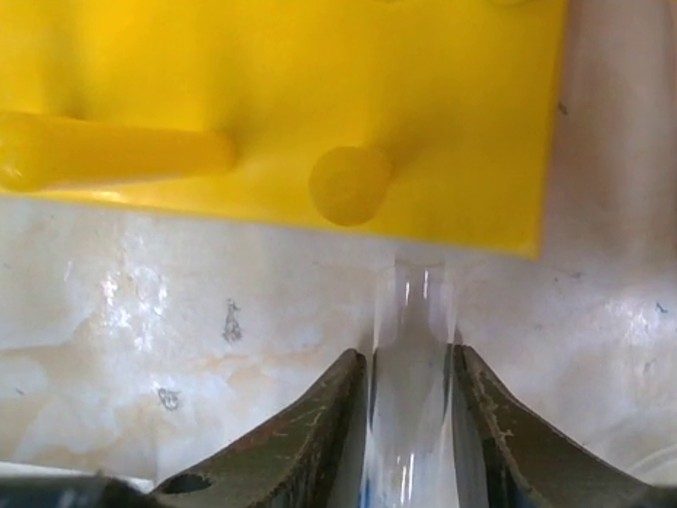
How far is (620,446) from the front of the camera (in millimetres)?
147

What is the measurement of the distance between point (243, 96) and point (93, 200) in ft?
0.150

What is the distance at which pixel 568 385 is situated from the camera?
146 millimetres

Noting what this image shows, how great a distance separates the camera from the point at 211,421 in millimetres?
159

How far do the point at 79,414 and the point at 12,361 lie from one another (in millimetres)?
20

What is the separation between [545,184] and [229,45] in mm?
70

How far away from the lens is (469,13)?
0.406 ft

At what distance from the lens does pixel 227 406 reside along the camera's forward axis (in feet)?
0.518

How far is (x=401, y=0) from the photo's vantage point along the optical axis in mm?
125

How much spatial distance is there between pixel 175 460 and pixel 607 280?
11.5 cm

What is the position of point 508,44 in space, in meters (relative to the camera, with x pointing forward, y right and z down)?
(0.124, 0.034, -0.042)

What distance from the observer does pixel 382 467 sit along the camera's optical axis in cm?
15.5

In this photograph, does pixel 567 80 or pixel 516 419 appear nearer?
pixel 516 419

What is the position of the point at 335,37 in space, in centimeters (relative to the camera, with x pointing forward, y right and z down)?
(12.8, 0.0, -4.3)

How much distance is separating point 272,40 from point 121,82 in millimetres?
32

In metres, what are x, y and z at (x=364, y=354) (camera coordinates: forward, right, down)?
(0.152, 0.007, 0.024)

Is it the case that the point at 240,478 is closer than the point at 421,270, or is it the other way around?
the point at 240,478

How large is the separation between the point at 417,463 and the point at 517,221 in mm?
66

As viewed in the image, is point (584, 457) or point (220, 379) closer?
point (584, 457)

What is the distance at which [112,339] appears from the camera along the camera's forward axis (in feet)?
0.522

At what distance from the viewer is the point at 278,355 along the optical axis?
0.154 meters

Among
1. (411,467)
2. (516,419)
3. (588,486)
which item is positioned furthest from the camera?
(411,467)

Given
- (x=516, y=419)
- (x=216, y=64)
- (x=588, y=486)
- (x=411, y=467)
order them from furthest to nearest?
(x=411, y=467) → (x=216, y=64) → (x=516, y=419) → (x=588, y=486)
